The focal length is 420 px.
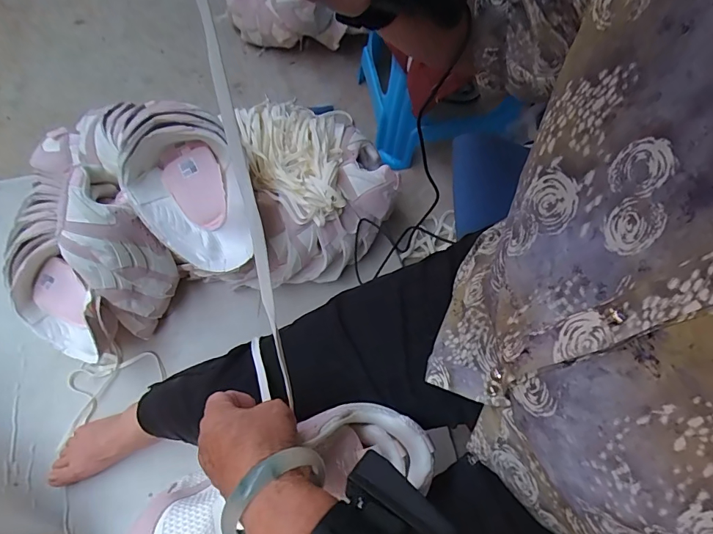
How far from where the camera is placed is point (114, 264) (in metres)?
0.627

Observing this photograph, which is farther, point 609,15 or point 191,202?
point 191,202

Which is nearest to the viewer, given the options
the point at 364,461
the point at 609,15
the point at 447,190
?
the point at 609,15

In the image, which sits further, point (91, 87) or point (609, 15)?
point (91, 87)

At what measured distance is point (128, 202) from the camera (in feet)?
2.056

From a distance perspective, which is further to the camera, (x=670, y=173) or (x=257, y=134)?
(x=257, y=134)

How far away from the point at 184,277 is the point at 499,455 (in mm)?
650

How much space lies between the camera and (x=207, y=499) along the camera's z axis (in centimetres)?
33.3

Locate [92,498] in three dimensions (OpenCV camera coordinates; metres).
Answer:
(-0.427, 0.373, 0.682)

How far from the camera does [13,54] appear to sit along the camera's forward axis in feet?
3.418

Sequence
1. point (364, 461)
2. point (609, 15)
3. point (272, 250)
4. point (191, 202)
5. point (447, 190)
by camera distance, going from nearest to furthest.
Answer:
point (609, 15) → point (364, 461) → point (191, 202) → point (272, 250) → point (447, 190)

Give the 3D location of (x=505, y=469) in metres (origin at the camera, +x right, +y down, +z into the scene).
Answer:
(0.114, 0.155, 0.323)

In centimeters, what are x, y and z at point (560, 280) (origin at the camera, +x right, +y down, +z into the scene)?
(11.3, 0.8, 23.5)

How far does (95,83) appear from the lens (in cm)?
107.7

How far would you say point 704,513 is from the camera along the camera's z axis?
6.52 inches

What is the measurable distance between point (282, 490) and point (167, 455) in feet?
1.864

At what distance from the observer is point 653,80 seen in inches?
7.95

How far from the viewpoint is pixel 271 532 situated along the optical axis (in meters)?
0.218

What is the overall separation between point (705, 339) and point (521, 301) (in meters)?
0.096

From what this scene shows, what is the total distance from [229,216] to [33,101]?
81.7cm

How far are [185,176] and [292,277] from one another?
237 millimetres

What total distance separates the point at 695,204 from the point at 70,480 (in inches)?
33.59

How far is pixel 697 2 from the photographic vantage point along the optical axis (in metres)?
0.186
